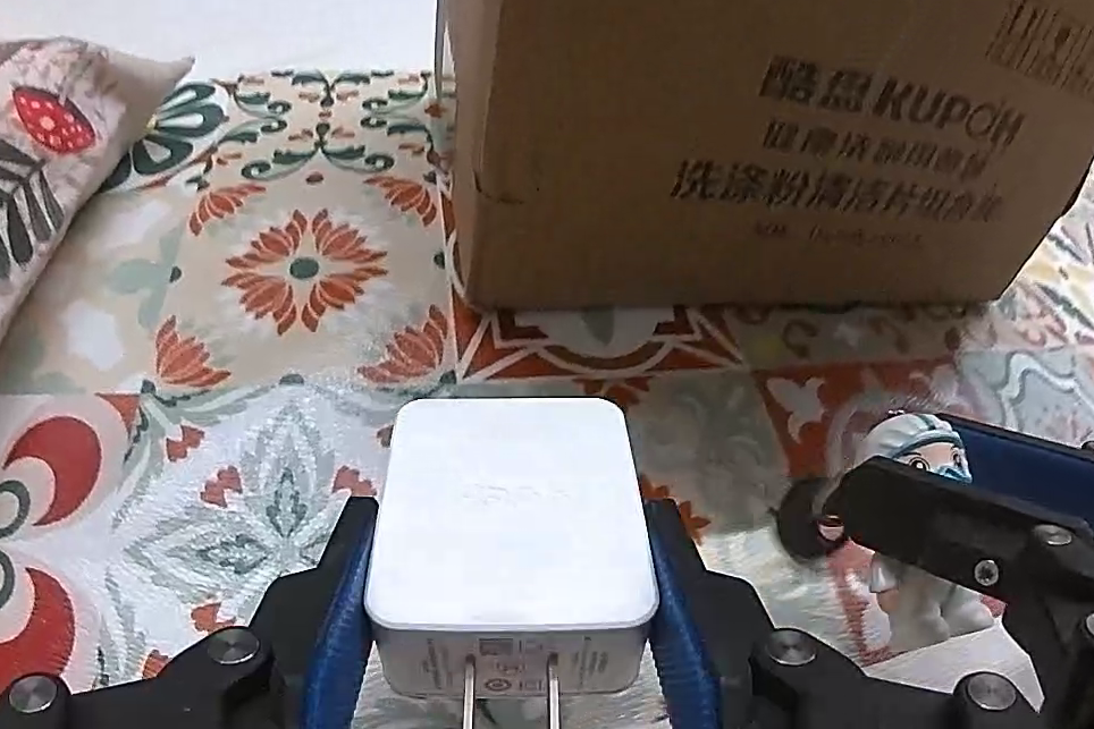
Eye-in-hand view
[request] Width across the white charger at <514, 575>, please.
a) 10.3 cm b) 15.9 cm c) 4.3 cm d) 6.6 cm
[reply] c
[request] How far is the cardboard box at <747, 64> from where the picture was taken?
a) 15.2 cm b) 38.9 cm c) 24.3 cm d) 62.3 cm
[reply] a
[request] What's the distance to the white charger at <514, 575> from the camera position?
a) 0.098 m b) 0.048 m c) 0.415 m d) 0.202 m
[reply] a
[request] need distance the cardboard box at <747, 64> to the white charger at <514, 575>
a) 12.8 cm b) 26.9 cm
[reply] a
